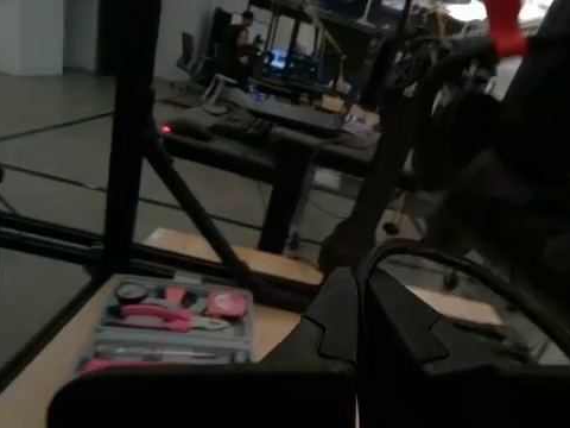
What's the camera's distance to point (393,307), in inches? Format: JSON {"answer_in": 3.0}
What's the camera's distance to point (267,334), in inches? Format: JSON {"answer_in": 23.2}
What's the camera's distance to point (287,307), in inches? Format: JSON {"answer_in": 25.9}
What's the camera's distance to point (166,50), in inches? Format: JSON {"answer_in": 201.2}
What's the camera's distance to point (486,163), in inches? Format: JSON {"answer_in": 7.3}
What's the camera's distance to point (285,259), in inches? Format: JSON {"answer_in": 32.0}
